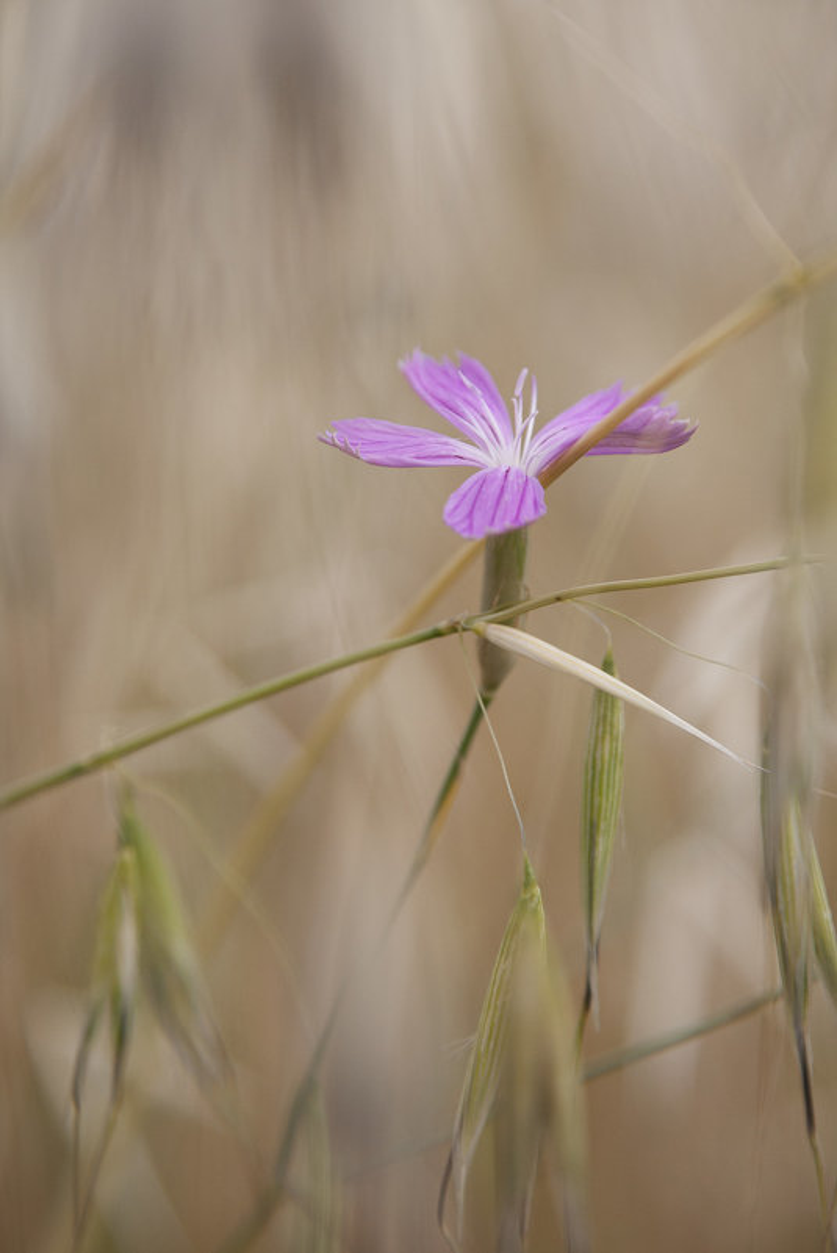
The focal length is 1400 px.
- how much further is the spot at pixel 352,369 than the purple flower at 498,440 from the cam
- 3.1 centimetres
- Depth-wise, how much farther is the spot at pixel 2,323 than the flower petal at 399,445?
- 3.0 centimetres
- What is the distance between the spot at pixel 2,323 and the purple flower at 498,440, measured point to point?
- 5.0 centimetres
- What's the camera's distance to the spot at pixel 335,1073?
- 14.9 centimetres
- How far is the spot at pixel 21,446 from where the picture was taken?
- 12.0 centimetres
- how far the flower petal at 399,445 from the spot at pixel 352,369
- 4.0 centimetres
